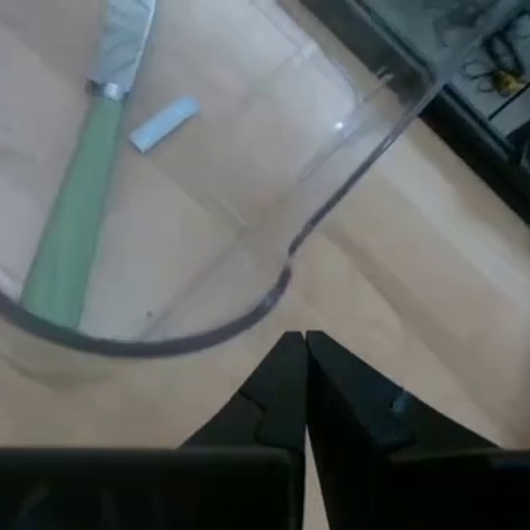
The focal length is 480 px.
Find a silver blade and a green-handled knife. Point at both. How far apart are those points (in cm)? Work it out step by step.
Silver blade: pixel (117, 31), depth ≈ 21.3 cm
Green-handled knife: pixel (58, 277), depth ≈ 16.3 cm
Difference in the image plane ≈ 11.0 cm
Depth difference = 21.3 - 16.3 = 5.0 cm
Distance = √(difference in the image plane² + depth difference²) = √(11.0² + 5.0²) = 12.1 cm
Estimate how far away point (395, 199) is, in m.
0.252
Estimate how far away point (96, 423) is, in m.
0.152
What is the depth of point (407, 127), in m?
0.278
